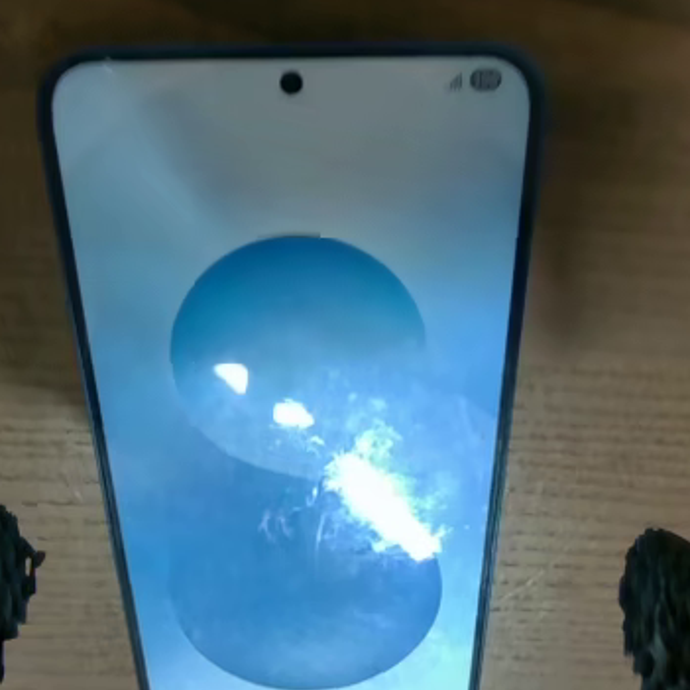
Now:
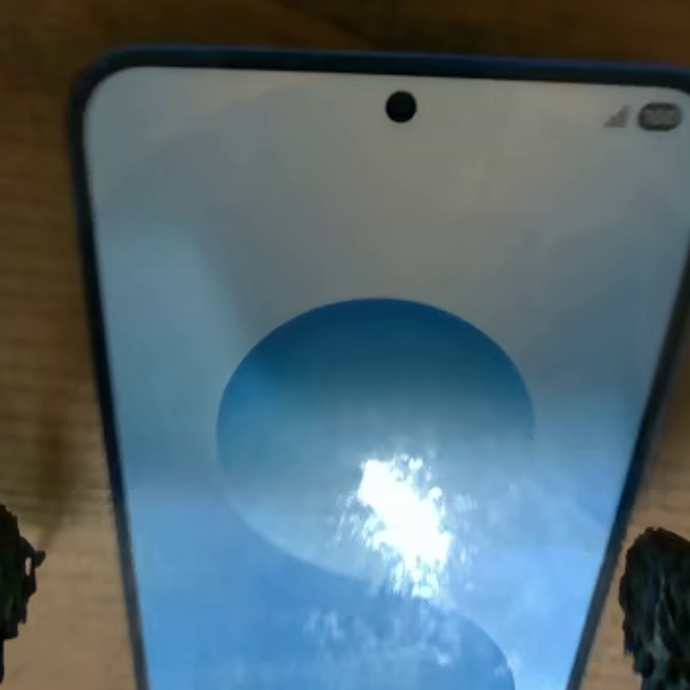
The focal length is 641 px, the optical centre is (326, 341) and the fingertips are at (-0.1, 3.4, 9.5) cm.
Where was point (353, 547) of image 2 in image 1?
[291, 452]
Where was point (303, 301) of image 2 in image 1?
[231, 240]
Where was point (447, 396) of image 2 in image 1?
[353, 317]
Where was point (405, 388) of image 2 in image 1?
[320, 312]
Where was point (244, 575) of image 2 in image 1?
[205, 483]
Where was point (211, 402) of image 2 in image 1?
[165, 331]
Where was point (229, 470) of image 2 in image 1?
[184, 391]
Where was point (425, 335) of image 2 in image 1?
[331, 264]
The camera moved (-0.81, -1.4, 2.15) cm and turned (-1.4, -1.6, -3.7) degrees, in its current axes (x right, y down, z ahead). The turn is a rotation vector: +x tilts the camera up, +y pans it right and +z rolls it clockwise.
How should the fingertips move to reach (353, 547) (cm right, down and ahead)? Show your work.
Same point in image 1: (291, 452)
Lens distortion: small
Corrected for the turn = (291, 452) rotated by (1.4, 1.6, 3.7) degrees = (302, 434)
Disparity in y = 434 - 547 = -113 px
Pixels from centre = 434 - 341 = 93 px
Depth = (focal length × move down - pixels from centre × move ahead) / disparity = (641 × (-1.4) - 93 × 2.15) / (-113) = (-897.4 - 199.95) / (-113) = -1097.35 / (-113) = 9.7 cm
Right of the camera = (x - centre x) × depth / focal length = (353 - 326) × 9.7 / 641 = 0.4 cm
Down from the camera = (y - centre y) × depth / focal length = (547 - 341) × 9.7 / 641 = 3.1 cm
From the fingertips = (right, down, depth) - fingertips = (0.4, 3.1, 9.7) - (-0.1, 3.4, 9.5) = (0.5, -0.3, 0.2) cm
Is that point where the fingertips would close? yes
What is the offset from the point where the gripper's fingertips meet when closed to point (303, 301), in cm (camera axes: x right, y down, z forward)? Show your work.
Same point in image 1: (231, 240)
Lens distortion: small
Corrected for the turn = (231, 240) rotated by (1.4, 1.6, 3.7) degrees = (256, 219)
Disparity in y = 219 - 301 = -82 px
Pixels from centre = 219 - 341 = -122 px
Depth = (focal length × move down - pixels from centre × move ahead) / disparity = (641 × (-1.4) - (-122) × 2.15) / (-82) = (-897.4 - (-262.3)) / (-82) = -635.1 / (-82) = 7.7 cm
Right of the camera = (x - centre x) × depth / focal length = (303 - 326) × 7.7 / 641 = -0.3 cm
Down from the camera = (y - centre y) × depth / focal length = (301 - 341) × 7.7 / 641 = -0.5 cm
From the fingertips = (right, down, depth) - fingertips = (-0.3, -0.5, 7.7) - (-0.1, 3.4, 9.5) = (-0.2, -3.9, -1.8) cm
Is that point where the fingertips would close? no
